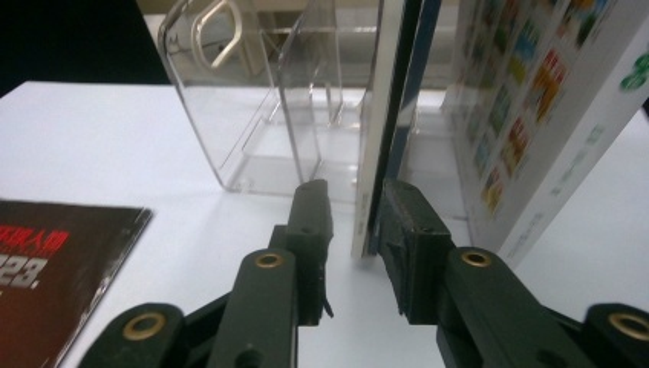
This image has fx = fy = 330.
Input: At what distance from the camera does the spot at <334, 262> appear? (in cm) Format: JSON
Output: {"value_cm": 24.6}
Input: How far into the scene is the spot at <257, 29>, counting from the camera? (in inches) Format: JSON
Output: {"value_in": 13.1}
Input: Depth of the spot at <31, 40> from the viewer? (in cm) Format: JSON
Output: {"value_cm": 125.5}
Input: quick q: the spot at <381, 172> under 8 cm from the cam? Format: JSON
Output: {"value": false}
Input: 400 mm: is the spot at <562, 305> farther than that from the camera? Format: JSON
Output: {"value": false}
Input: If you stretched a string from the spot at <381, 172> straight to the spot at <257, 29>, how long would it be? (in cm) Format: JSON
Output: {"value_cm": 23.8}
